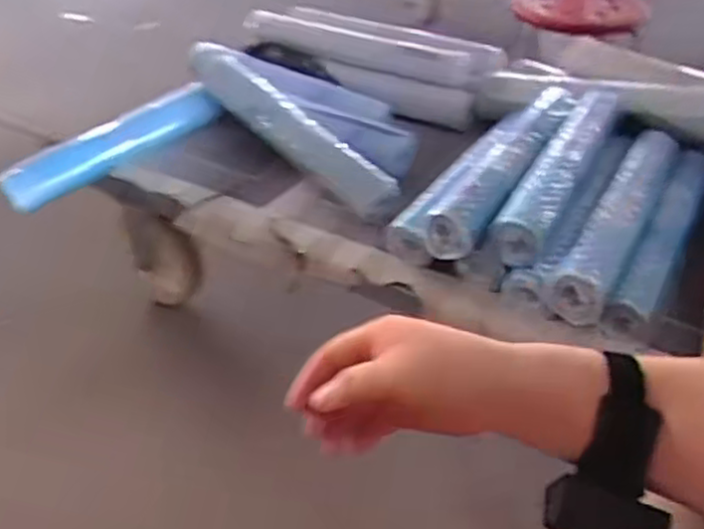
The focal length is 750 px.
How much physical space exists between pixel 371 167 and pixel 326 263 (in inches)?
6.33

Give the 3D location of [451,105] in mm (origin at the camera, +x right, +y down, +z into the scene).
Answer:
(158, -250, 1184)

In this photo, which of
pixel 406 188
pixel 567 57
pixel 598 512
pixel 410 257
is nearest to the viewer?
pixel 598 512

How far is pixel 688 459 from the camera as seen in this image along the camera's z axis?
0.45 metres

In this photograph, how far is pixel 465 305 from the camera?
896 mm

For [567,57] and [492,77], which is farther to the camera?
[567,57]

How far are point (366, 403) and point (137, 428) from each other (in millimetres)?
457

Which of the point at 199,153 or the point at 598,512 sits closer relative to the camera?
the point at 598,512

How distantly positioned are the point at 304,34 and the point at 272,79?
131 mm

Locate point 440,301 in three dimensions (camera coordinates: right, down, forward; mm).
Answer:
(108, 46, 917)

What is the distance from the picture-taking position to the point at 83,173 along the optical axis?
1.13 metres

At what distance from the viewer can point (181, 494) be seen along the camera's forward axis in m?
0.85

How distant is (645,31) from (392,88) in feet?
1.92

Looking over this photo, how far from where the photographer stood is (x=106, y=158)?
3.775 ft

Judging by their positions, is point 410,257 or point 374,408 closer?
point 374,408

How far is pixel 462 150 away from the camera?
1.13 metres

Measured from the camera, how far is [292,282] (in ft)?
3.39

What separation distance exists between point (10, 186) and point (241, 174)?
339 millimetres

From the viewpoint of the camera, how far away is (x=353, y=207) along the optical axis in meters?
1.04

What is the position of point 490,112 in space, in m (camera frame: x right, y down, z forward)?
(0.214, -0.234, 1.159)

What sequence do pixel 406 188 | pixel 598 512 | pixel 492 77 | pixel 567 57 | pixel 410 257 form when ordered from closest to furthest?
pixel 598 512
pixel 410 257
pixel 406 188
pixel 492 77
pixel 567 57

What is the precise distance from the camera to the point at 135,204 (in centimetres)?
118.9

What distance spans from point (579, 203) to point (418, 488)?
39.6 cm
